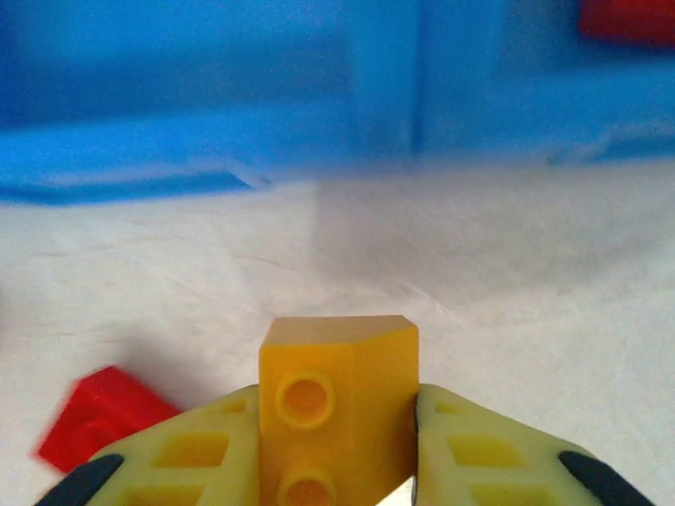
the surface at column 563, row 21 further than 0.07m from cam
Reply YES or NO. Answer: YES
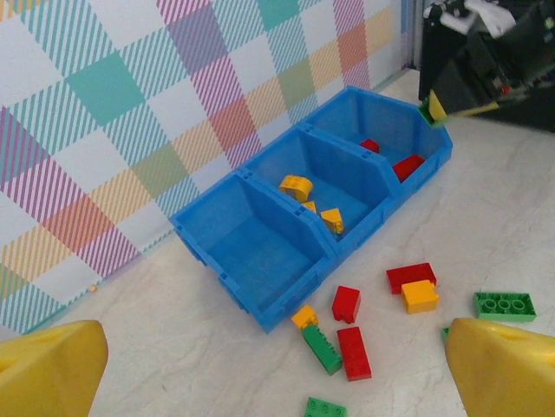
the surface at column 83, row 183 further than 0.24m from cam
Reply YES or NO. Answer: YES
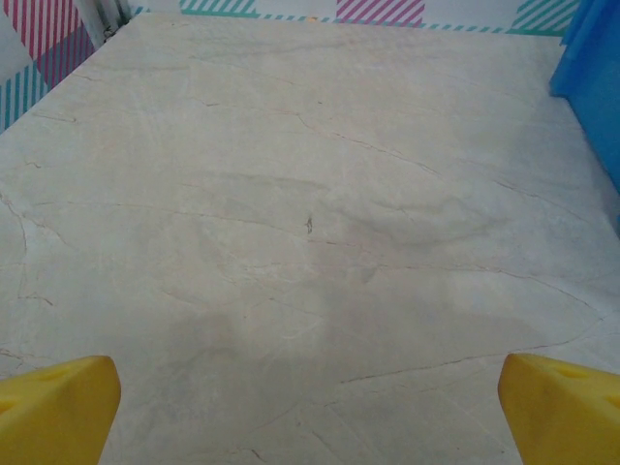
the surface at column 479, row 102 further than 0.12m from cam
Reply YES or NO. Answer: YES
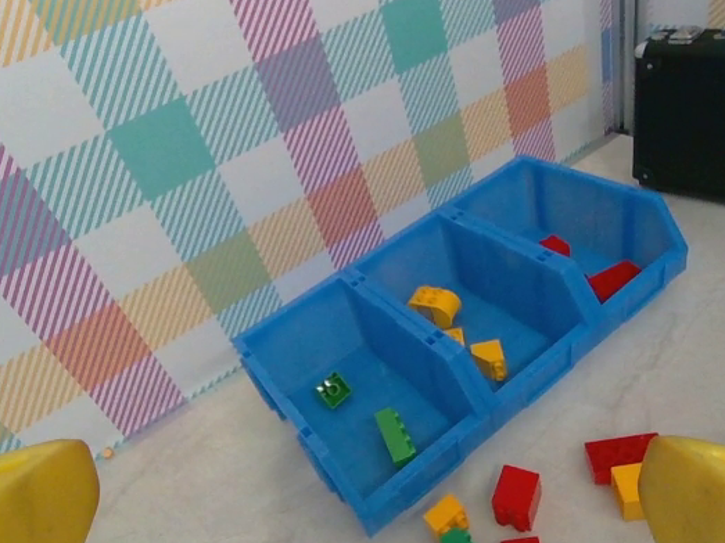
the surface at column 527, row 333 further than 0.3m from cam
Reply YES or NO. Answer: YES
